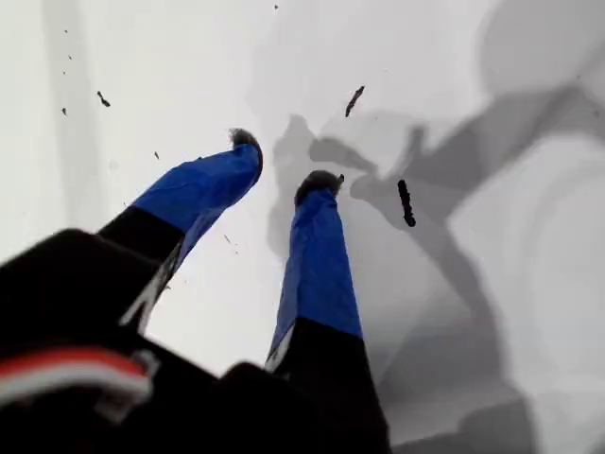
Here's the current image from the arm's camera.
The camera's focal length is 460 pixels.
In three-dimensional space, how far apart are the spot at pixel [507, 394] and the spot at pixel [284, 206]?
Close to 11.6 centimetres.
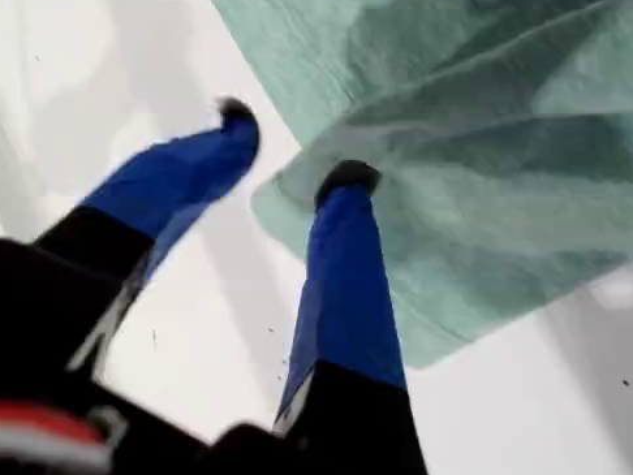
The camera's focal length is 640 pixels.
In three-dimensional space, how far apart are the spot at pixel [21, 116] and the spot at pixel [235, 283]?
Close to 17.3 centimetres.
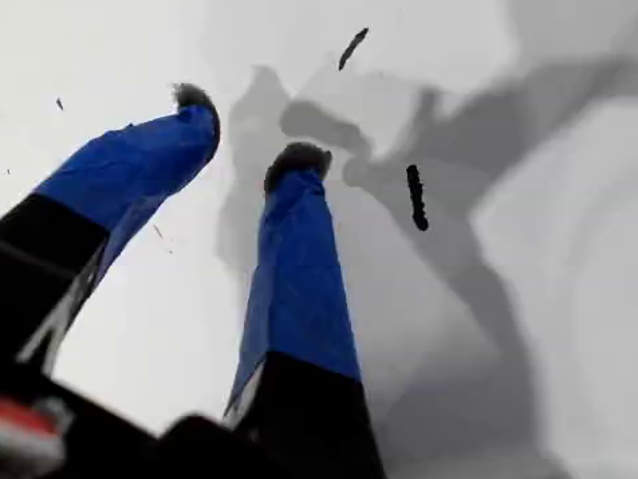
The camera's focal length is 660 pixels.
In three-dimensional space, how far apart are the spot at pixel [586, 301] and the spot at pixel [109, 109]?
Close to 16.0 centimetres.
